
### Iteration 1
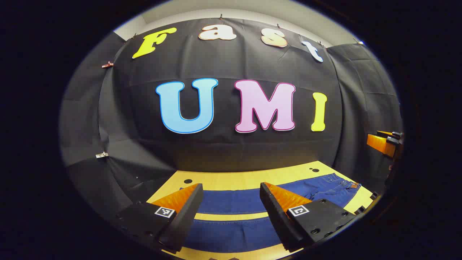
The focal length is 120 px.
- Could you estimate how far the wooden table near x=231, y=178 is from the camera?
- 62.2 centimetres.

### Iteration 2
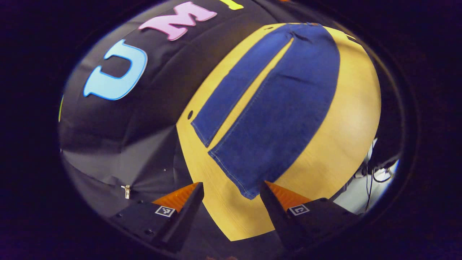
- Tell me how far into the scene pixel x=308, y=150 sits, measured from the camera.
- 15.3 centimetres.
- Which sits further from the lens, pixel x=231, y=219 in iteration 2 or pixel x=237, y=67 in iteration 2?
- Pixel x=237, y=67 in iteration 2.
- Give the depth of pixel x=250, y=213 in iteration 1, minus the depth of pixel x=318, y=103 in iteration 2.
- 16.6 centimetres.

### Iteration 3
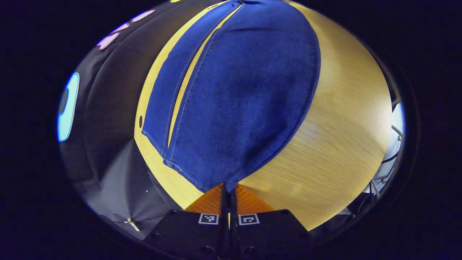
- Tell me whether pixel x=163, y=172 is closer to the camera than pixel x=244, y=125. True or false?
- False.
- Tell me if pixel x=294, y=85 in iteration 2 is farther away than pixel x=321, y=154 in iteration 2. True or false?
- True.
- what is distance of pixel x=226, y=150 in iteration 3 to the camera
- 13.1 centimetres.

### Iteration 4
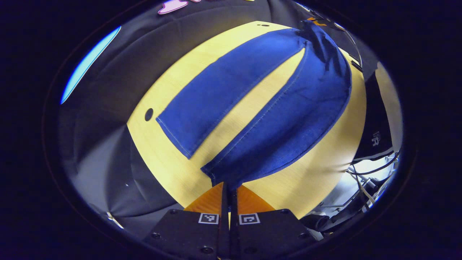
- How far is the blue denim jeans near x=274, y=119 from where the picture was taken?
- 24.5 centimetres.
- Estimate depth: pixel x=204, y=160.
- 26.6 centimetres.
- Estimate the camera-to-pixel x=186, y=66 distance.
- 37.5 centimetres.

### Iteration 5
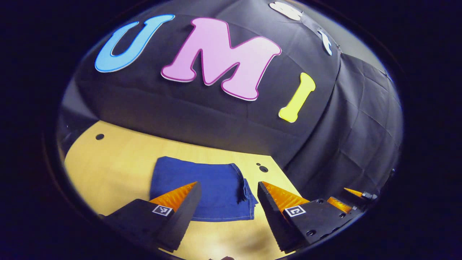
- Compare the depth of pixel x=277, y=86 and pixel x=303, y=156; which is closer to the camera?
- Pixel x=277, y=86.
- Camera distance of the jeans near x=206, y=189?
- 34.6 centimetres.
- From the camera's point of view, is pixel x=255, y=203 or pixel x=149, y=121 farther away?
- Pixel x=149, y=121.
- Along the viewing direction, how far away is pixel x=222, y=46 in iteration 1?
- 49.3 centimetres.
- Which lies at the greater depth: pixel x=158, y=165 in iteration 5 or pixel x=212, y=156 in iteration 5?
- Pixel x=212, y=156 in iteration 5.
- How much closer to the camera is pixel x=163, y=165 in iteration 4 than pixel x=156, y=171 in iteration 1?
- 33.2 centimetres.
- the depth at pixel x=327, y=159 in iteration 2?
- 12.5 centimetres.
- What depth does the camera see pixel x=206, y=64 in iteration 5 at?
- 30.0 centimetres.
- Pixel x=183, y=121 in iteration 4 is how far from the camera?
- 30.9 centimetres.
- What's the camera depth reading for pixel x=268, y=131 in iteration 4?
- 24.3 centimetres.
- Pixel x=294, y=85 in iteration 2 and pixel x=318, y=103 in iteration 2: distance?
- 7.0 centimetres.
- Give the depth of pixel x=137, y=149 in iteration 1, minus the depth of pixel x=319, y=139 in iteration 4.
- 36.9 centimetres.
